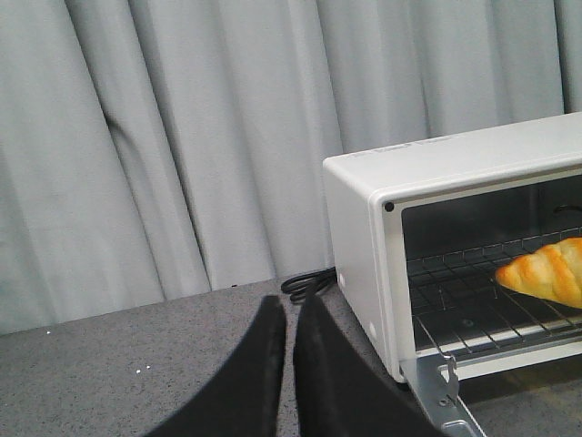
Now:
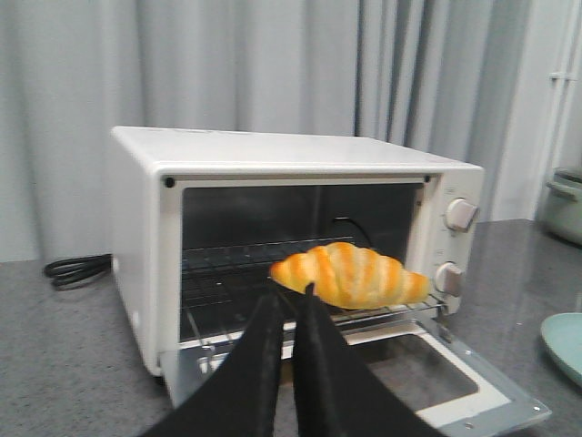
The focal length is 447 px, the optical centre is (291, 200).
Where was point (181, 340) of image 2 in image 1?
[417, 348]
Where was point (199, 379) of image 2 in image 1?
[444, 387]
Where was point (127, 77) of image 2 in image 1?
[323, 110]
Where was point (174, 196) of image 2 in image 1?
[394, 218]
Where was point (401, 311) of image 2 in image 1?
out of view
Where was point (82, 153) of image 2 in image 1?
[295, 183]
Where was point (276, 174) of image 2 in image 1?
[492, 181]
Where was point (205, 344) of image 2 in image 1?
[444, 353]
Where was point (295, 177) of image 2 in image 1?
[512, 181]
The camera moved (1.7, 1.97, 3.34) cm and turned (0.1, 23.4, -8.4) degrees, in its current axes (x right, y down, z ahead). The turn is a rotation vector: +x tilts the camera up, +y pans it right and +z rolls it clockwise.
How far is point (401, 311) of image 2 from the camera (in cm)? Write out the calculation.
Match in image 1: out of view, so can't triangulate
Depth by eye ≈ 48.1 cm
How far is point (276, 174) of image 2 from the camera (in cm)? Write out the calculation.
Match in image 1: (492, 181)
Lens distortion: small
With the camera's turn undone = (492, 181) rotated by (-0.1, -23.4, 8.4) degrees = (298, 198)
Shift in y = 198 - 174 = 24 px
Pixels from centre = 198 - 200 = -2 px
Depth = (focal length * move down - pixels from centre * move ahead) / shift = (447 * 1.97 - (-2) * 3.34) / 24 = (880.59 - (-6.68)) / 24 = 887.27 / 24 = 37.0 cm
